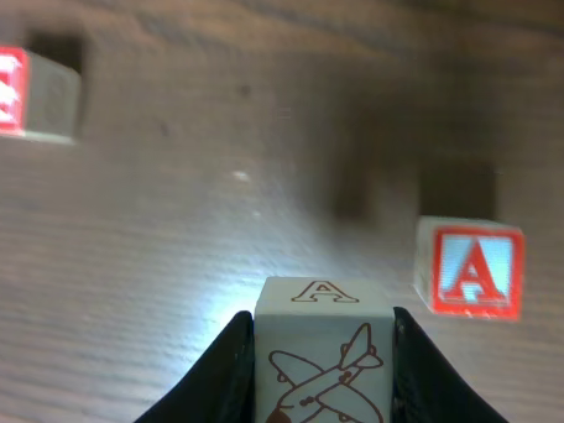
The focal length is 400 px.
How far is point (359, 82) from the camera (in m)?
0.164
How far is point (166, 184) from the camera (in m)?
0.171
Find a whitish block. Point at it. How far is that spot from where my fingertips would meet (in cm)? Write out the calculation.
Where the fingertips would meet: pixel (314, 346), depth ~ 9.5 cm
Whitish block: pixel (12, 90), depth ~ 14.4 cm
Forward = object depth - fingertip depth = 14.4 - 9.5 = 4.9 cm
Right of the fingertips ~ -11.0 cm
Down from the fingertips ~ -7.4 cm
Total distance = sqrt(forward**2 + right**2 + down**2) = sqrt(4.9**2 + (-11.0)**2 + (-7.4)**2) = 14.1 cm
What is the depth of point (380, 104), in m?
0.164
